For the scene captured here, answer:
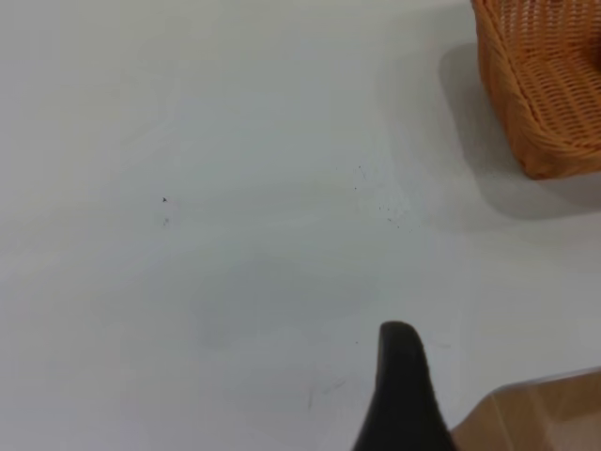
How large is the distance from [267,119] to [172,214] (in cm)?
12.7

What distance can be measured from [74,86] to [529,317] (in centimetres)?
45.0

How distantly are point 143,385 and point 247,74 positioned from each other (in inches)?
12.00

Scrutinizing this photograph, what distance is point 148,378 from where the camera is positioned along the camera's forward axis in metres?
0.42

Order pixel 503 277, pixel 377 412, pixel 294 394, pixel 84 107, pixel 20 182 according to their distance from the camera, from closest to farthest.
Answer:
pixel 377 412 → pixel 294 394 → pixel 503 277 → pixel 20 182 → pixel 84 107

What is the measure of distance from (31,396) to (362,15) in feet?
1.52

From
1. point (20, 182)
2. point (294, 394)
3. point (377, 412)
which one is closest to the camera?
point (377, 412)

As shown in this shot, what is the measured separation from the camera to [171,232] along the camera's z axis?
0.48m

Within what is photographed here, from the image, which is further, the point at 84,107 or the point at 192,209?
the point at 84,107

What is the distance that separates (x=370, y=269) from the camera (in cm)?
45.9

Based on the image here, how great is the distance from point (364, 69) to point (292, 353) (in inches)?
11.49

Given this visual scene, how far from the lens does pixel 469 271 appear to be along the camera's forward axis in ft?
1.51

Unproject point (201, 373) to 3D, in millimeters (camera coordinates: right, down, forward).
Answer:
(-77, 103, 420)

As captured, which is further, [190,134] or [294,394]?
[190,134]

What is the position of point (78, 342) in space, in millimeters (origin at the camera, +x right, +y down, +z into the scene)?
(-170, 82, 432)

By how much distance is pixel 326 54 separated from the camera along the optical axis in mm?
571

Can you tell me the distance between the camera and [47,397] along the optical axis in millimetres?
413

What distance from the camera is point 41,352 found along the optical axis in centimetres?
42.8

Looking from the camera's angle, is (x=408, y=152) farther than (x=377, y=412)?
Yes

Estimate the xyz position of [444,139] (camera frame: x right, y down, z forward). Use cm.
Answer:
(12.4, -8.4, 52.2)

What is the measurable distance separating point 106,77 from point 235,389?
32.7 cm

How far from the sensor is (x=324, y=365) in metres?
0.42

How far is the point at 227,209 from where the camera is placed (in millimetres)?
486
